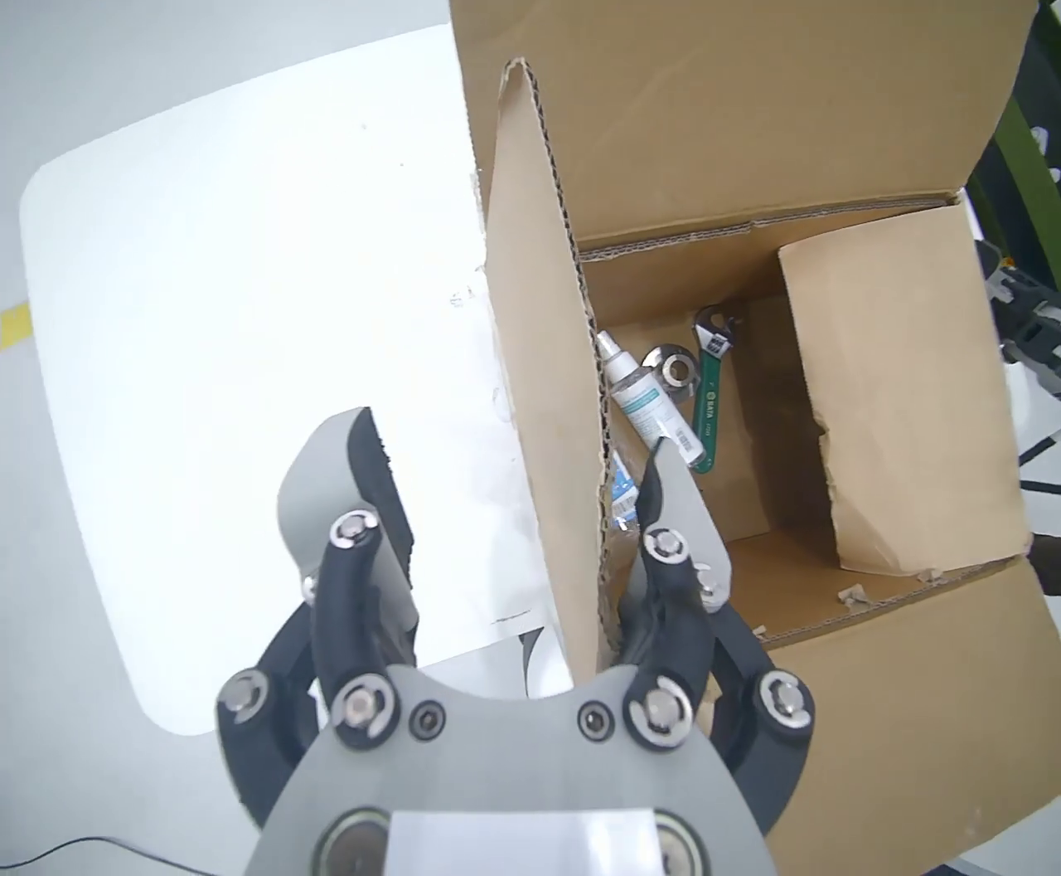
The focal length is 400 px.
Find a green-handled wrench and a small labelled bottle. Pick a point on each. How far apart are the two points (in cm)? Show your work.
Green-handled wrench: at (713, 329), depth ≈ 33.9 cm
Small labelled bottle: at (635, 387), depth ≈ 31.8 cm
Gap in the image plane ≈ 9.2 cm
Depth gap = 33.9 - 31.8 = 2.1 cm
Straight-line distance = √(gap in the image plane² + depth gap²) = √(9.2² + 2.1²) = 9.4 cm
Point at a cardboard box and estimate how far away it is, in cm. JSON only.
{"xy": [779, 165], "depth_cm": 20.1}
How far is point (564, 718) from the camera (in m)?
0.057
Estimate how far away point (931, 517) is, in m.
0.217
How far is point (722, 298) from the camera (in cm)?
33.1
